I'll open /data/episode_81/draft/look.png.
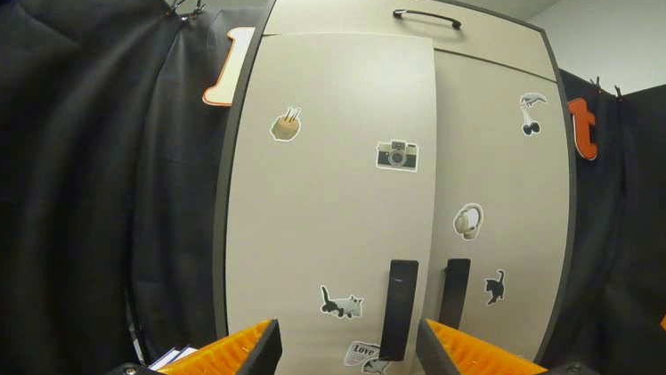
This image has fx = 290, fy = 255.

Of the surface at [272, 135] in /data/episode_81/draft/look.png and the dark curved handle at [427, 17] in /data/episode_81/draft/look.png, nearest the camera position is the surface at [272, 135] in /data/episode_81/draft/look.png.
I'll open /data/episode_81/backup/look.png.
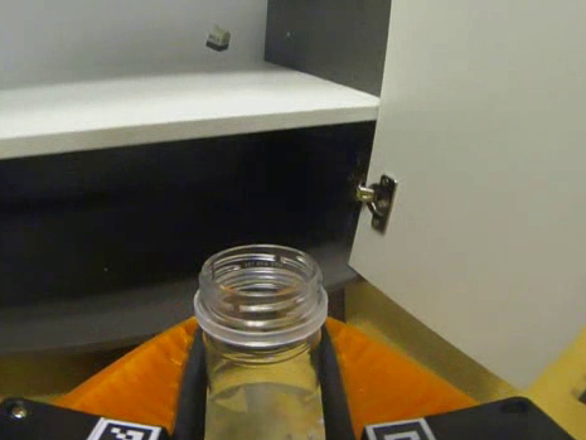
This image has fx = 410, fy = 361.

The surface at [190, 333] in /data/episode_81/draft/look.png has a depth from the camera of 64.8 centimetres.
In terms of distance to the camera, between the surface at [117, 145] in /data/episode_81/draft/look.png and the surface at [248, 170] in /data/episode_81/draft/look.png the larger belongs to the surface at [117, 145] in /data/episode_81/draft/look.png.
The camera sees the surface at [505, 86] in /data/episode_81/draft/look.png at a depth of 34.0 centimetres.
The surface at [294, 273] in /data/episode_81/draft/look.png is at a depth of 28.9 centimetres.
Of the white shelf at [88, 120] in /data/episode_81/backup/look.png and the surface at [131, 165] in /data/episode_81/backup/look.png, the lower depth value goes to the white shelf at [88, 120] in /data/episode_81/backup/look.png.
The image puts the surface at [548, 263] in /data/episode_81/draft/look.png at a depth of 30.7 centimetres.
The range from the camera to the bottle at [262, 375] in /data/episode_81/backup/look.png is 12.4 centimetres.
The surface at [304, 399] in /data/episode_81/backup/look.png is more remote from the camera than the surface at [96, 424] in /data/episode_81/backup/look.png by 5.3 centimetres.
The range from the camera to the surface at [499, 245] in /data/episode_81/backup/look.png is 24.8 centimetres.
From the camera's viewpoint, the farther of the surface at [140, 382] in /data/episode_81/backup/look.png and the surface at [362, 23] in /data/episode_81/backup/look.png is the surface at [362, 23] in /data/episode_81/backup/look.png.
